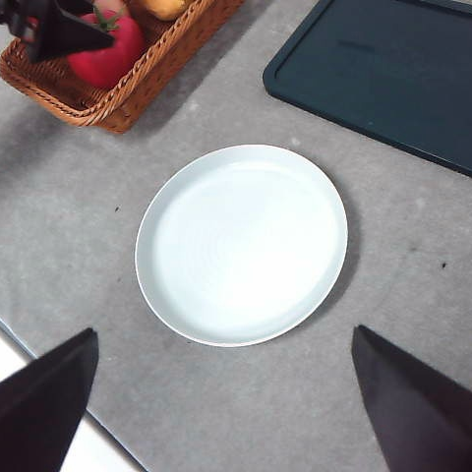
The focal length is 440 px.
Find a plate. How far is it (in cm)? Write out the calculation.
Pixel: (242, 245)
Endpoints: (134, 246), (347, 246)
Apparent size = 347 - 134 = 213 px
Actual size ~ 18.6 cm
Depth = focal length * actual size / apparent size = 440 * 18.6 / 213 = 38.4 cm
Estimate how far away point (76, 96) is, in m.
0.52
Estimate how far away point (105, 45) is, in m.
0.43
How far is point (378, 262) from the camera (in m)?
0.35
